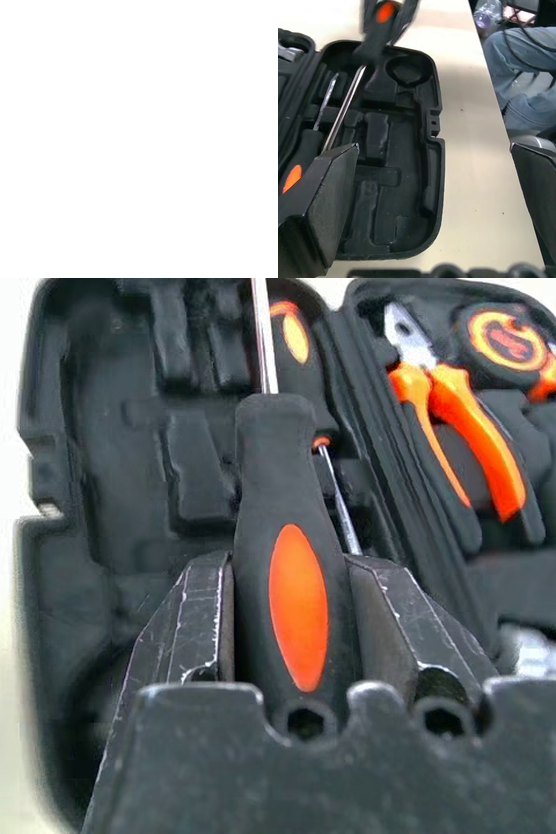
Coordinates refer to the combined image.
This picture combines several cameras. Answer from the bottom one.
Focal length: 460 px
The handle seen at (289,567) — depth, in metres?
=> 0.087 m.
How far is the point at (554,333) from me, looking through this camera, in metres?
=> 0.265 m.
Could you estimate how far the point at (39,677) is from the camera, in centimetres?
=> 12.9 cm.
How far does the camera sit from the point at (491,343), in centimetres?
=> 24.8 cm.
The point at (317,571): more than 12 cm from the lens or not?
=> Nope.
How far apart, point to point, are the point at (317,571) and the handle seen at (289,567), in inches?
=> 0.2 in.
